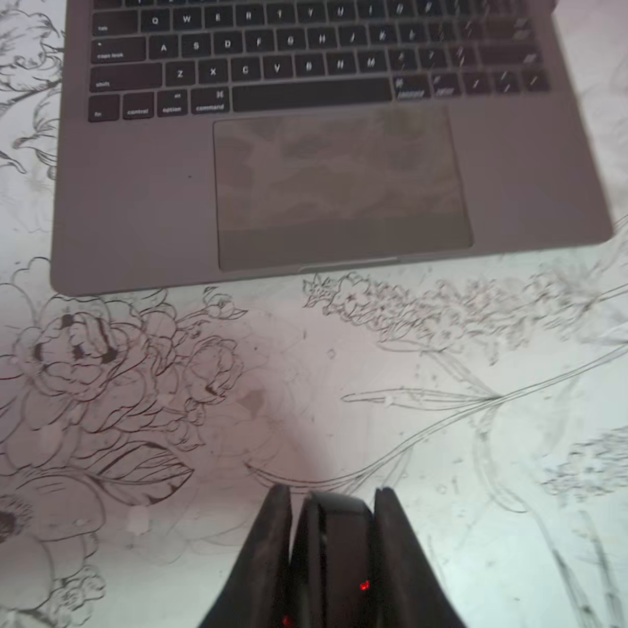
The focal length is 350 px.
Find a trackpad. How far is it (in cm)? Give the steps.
Position in the image: (335, 188)
Edge pixels: (216, 197), (459, 178)
Apparent span = √((459 − 216)² + (197 − 178)²) = 244 px
Physical span ≈ 13.6 cm
Distance from the camera = focal length × physical span / apparent span = 350 × 13.6 / 244 = 19.5 cm
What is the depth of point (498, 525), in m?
0.172
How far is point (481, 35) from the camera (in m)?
0.223
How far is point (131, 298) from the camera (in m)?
0.187
